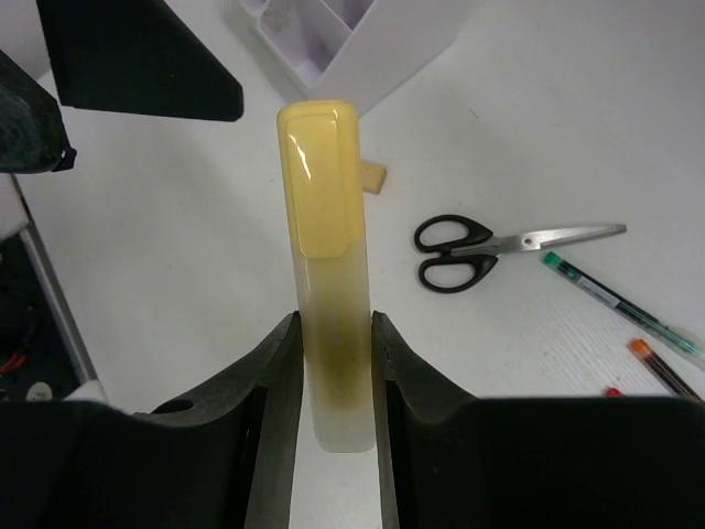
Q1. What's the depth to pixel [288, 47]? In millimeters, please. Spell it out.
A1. four hundred five millimetres

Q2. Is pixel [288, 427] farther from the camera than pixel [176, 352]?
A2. nope

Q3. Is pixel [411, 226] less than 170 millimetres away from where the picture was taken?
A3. nope

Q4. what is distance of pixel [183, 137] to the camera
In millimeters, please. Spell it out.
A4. four hundred fifty millimetres

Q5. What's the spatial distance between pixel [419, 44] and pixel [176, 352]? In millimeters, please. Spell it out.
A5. three hundred forty-four millimetres

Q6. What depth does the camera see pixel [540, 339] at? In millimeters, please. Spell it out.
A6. three hundred twenty-one millimetres

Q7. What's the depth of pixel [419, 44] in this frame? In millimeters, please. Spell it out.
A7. three hundred sixty-five millimetres

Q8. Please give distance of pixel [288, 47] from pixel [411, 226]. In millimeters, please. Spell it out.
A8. two hundred seven millimetres

